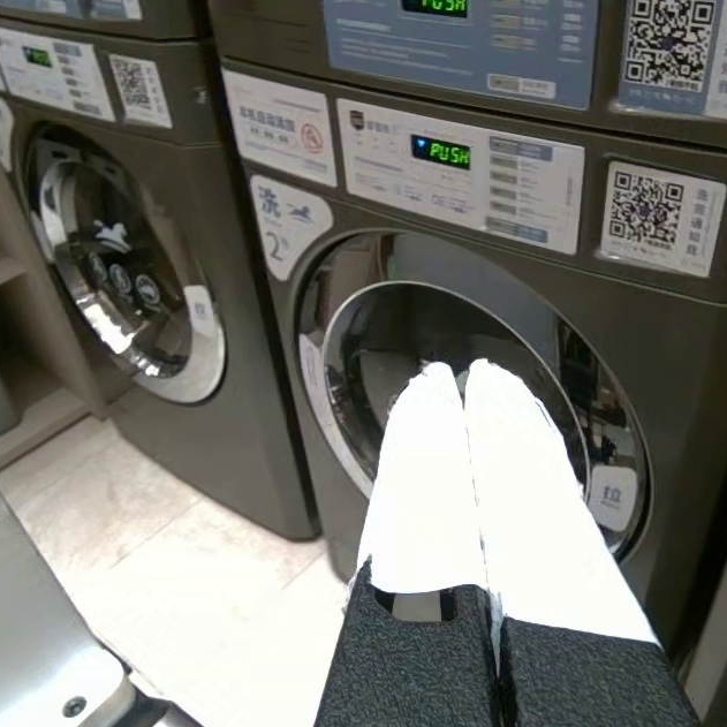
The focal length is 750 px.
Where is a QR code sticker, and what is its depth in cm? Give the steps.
Pixel: (651, 44)
Edges: (627, 35), (709, 47)
Size in pixels = √((709 - 627)² + (47 - 35)²) = 83 px
Real size ≈ 6.1 cm
Depth = focal length · real size / size in pixels = 750 · 6.1 / 83 = 55.1 cm
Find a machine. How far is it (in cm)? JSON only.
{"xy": [98, 101], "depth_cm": 107.0}
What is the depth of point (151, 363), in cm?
146.2
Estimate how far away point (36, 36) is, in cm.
106.8
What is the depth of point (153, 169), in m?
1.10
